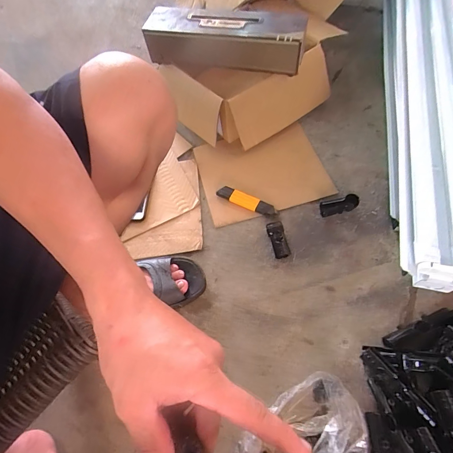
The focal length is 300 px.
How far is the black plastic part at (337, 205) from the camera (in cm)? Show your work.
Edges: (319, 211), (359, 199)
Real size ≈ 9.4 cm
Apparent size = sqrt((359 - 319)^2 + (211 - 199)^2) = 42 px
Distance = focal length * real size / apparent size = 300 * 9.4 / 42 = 67.1 cm
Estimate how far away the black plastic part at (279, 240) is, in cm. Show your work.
Edges: (272, 221), (283, 258)
Real size ≈ 8.4 cm
Apparent size = sqrt((283 - 272)^2 + (258 - 221)^2) = 39 px
Distance = focal length * real size / apparent size = 300 * 8.4 / 39 = 64.6 cm
